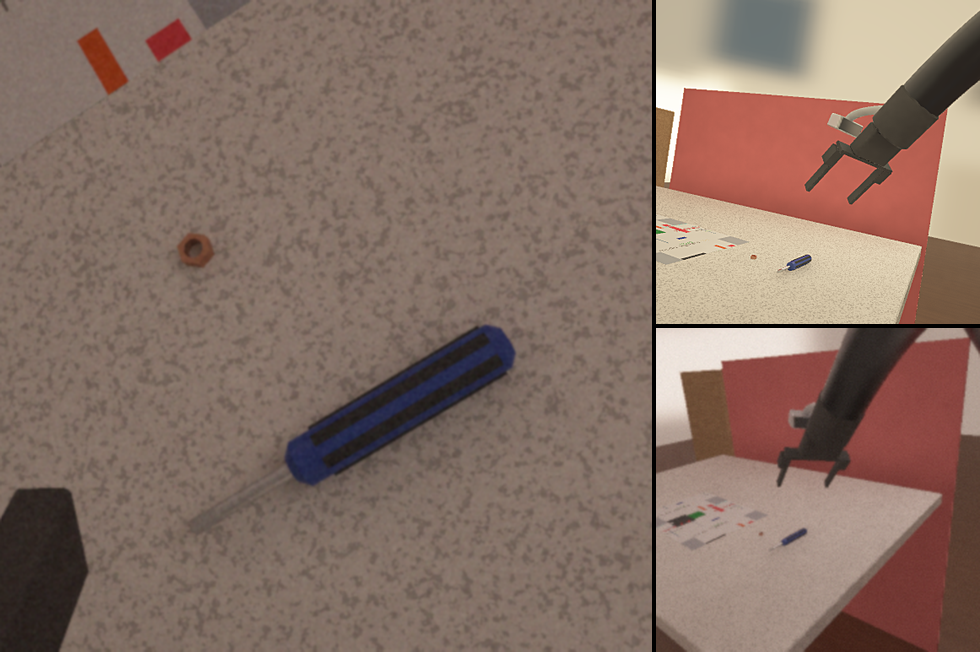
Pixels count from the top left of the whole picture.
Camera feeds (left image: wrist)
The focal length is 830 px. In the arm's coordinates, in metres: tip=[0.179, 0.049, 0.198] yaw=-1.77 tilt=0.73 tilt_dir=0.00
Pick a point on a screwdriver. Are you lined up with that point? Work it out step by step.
Screwdriver: pixel (380, 416)
Where the gripper would land if it went straight down: (471, 514)
Gap right in the image: about -0.024 m
Gap up in the image: about 0.027 m
Image right, in the arm's axes = (cos(yaw), sin(yaw)) = (cos(-1.77), sin(-1.77)) = (-0.198, -0.980)
Image up, in the arm's axes = (-sin(yaw), cos(yaw)) = (0.980, -0.198)
Move = gap right * image right + gap up * image up = -0.024 * (-0.198, -0.980) + 0.027 * (0.980, -0.198) = (0.031, 0.018) m
Goal = tip + move = (0.179, 0.049) + (0.031, 0.018) = (0.210, 0.067) m
Length of the move = sqrt(0.031^2 + 0.018^2) = 0.036 m
Lined up (within 0.02 m)? 0.036 >= 0.02, so no
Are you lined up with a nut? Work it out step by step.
Nut: pixel (189, 243)
Where the gripper would land if it went straight down: (471, 514)
Gap right in the image: about -0.086 m
Gap up in the image: about 0.086 m
Image right, in the arm's axes = (cos(yaw), sin(yaw)) = (cos(-1.77), sin(-1.77)) = (-0.198, -0.980)
Image up, in the arm's axes = (-sin(yaw), cos(yaw)) = (0.980, -0.198)
Move = gap right * image right + gap up * image up = -0.086 * (-0.198, -0.980) + 0.086 * (0.980, -0.198) = (0.101, 0.067) m
Goal = tip + move = (0.179, 0.049) + (0.101, 0.067) = (0.280, 0.116) m
Length of the move = sqrt(0.101^2 + 0.067^2) = 0.121 m
Lined up (within 0.02 m)? 0.121 >= 0.02, so no
